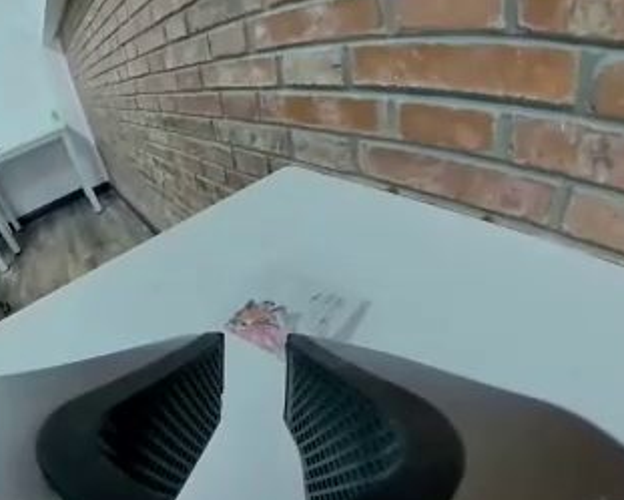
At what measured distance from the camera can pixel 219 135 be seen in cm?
58.7

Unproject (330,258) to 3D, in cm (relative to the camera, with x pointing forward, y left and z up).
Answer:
(29.9, -1.8, -0.8)

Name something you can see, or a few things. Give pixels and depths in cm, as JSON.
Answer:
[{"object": "pink packet", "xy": [257, 326], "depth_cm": 23.2}, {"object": "pale packet", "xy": [328, 308], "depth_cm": 24.1}]

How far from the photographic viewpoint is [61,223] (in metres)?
1.926

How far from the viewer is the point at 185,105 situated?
2.032 feet

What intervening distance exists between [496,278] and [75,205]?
2.933m

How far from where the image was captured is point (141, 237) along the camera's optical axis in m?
1.711

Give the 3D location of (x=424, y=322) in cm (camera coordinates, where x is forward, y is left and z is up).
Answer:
(23.2, -8.6, -5.6)

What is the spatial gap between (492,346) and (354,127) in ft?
0.918

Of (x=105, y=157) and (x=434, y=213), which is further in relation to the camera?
(x=105, y=157)

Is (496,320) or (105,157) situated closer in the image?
(496,320)

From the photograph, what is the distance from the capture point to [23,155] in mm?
1684

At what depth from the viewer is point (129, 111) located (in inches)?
37.11

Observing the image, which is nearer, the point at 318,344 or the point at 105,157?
the point at 318,344

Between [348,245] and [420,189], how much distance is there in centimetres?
12.0

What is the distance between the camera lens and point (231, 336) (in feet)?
0.772

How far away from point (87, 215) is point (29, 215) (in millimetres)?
664

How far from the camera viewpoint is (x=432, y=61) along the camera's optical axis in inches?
10.04
